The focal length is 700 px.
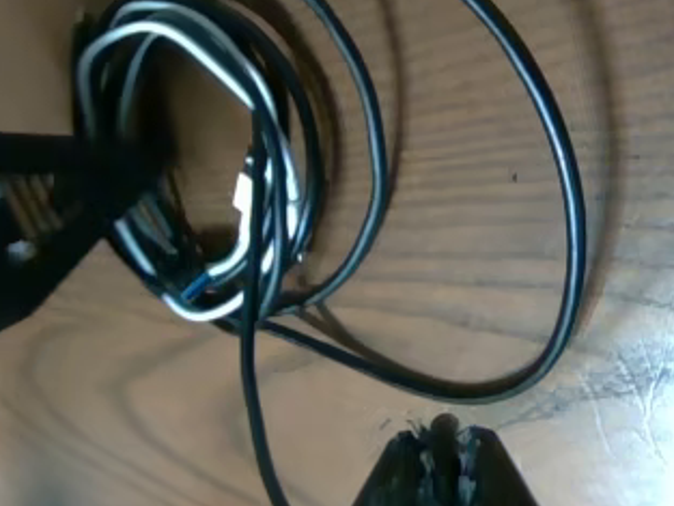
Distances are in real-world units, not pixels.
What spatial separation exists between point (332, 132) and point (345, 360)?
78 millimetres

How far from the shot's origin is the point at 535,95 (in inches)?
6.58

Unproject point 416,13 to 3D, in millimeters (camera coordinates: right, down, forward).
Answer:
(22, -66, 191)

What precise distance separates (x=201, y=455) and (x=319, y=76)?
190 millimetres

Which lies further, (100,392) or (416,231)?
(100,392)

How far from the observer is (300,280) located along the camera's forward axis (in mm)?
252

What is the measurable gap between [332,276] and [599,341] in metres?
0.093

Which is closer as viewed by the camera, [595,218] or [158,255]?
[595,218]

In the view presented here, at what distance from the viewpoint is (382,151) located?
208 mm

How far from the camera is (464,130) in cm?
18.8

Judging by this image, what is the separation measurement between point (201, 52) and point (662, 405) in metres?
0.185

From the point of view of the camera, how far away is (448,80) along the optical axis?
18.8cm

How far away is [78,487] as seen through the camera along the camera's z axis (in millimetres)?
441

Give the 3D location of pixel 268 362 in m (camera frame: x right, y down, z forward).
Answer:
(-0.026, 0.042, 0.277)

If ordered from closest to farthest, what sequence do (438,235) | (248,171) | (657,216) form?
(657,216) → (438,235) → (248,171)

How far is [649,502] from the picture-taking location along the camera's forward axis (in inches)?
6.76

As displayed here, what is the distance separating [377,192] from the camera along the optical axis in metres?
0.211

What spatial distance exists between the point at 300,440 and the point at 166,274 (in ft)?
0.279

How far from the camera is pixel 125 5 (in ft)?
0.869

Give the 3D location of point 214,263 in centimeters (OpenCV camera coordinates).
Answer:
(-4.6, 0.4, 27.6)

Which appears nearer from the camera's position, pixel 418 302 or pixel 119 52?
pixel 418 302

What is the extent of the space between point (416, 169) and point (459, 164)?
0.61 inches

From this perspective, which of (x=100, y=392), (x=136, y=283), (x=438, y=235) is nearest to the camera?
(x=438, y=235)
